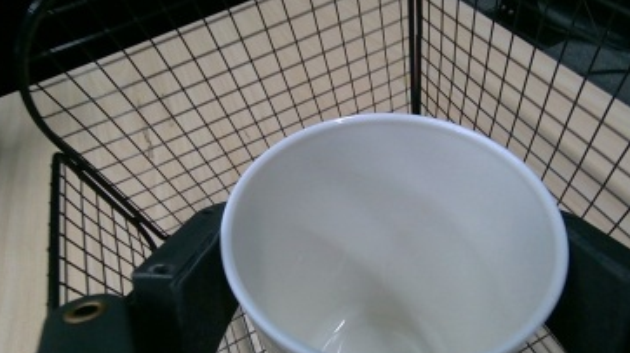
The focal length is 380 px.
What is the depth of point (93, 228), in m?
0.282
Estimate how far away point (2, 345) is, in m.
0.237
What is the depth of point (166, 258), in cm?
6.6
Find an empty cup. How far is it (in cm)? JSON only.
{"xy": [394, 254], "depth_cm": 11.9}
